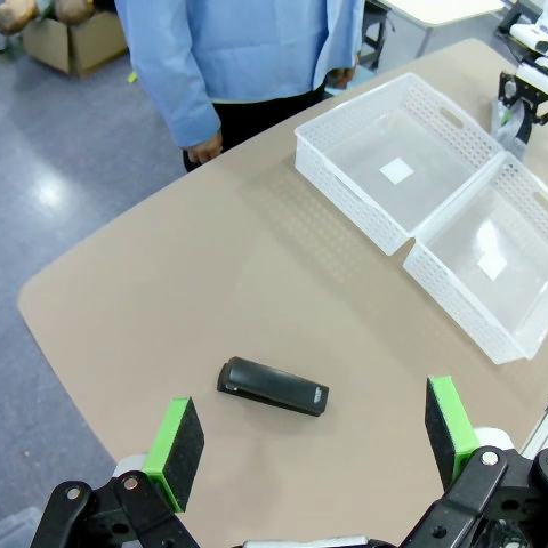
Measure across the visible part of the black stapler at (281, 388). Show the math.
Physical span ≈ 11.6 cm
Opposite edges: (220, 372), (326, 401)
Span in the image = √((326 - 220)² + (401 - 372)²) = 110 px
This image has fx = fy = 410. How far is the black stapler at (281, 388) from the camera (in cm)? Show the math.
Depth = focal length × physical span / span in the image = 410 × 11.6 / 110 = 43.2 cm
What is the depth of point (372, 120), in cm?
66.0
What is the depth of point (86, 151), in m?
1.678
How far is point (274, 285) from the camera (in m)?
0.515
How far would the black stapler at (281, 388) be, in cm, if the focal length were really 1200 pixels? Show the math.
Depth = focal length × physical span / span in the image = 1200 × 11.6 / 110 = 126.5 cm
